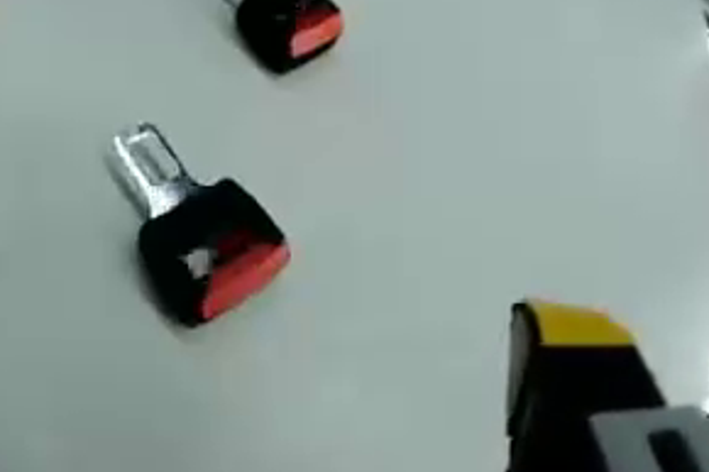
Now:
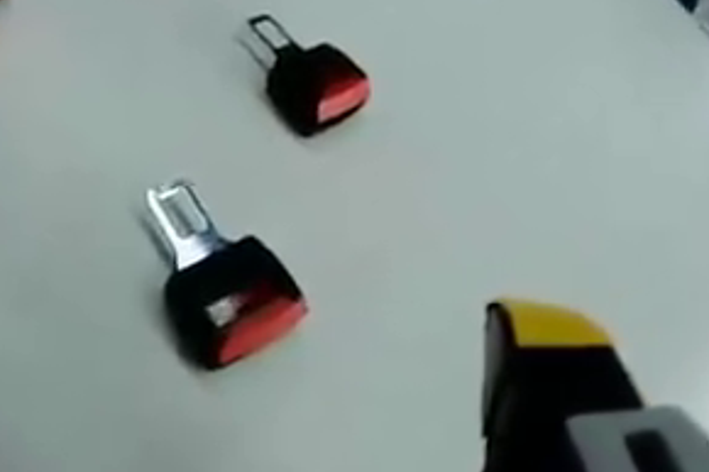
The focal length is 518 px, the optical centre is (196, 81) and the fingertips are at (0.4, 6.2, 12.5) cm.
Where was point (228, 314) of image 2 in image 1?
[207, 264]
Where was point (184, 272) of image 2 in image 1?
[157, 221]
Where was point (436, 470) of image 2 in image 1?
[433, 425]
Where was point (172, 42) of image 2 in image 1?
out of view
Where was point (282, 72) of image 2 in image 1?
[251, 8]
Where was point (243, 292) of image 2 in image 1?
[222, 240]
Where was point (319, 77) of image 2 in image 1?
[290, 12]
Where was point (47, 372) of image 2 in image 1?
[19, 343]
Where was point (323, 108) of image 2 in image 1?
[296, 44]
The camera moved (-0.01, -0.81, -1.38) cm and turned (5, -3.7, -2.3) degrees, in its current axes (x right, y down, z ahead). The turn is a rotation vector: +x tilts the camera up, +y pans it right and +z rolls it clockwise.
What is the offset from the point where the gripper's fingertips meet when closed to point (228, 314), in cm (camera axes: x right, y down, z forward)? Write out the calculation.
Match in image 1: (207, 264)
Lens distortion: too large to triangulate
Estimated depth: about 19.5 cm
Right of the camera: about 1.3 cm
Down from the camera: about 9.4 cm
From the fingertips = (right, down, depth) - fingertips = (1.3, 9.4, 19.5) - (0.4, 6.2, 12.5) = (0.9, 3.2, 7.0) cm
If I closed now, would that point be between the fingertips? no
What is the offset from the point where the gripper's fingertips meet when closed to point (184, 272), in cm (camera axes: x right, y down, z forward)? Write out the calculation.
Match in image 1: (157, 221)
Lens distortion: small
With the camera's turn undone = (157, 221) rotated by (-5, 3.7, 2.3) degrees = (183, 269)
Parallax in y = 269 - 272 = -3 px, too small to triangulate
Estimated depth: about 21.0 cm
Right of the camera: about -0.5 cm
Down from the camera: about 8.1 cm
From the fingertips = (right, down, depth) - fingertips = (-0.5, 8.1, 21.0) - (0.4, 6.2, 12.5) = (-0.9, 1.9, 8.5) cm
If I closed now, would that point be between the fingertips? no
